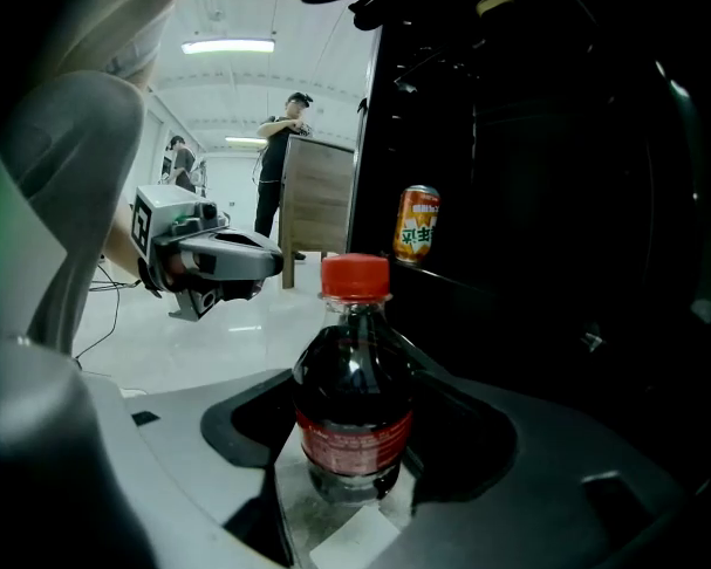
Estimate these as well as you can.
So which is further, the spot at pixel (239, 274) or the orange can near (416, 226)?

orange can near (416, 226)

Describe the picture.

A gripper holds a bottle of dark drink near a dark compartment with a can in it, while people stand in a bright white room behind.

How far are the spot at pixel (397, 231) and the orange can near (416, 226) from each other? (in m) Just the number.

0.033

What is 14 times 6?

14 times 6 is 84.

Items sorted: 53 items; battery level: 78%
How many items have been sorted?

53 items have been sorted.

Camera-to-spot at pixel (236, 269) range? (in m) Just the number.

0.137

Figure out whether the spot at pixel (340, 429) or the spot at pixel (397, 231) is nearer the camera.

spot at pixel (340, 429)

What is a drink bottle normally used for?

It is used to hold a drink and pour or sip it from.

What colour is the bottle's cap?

Bright red

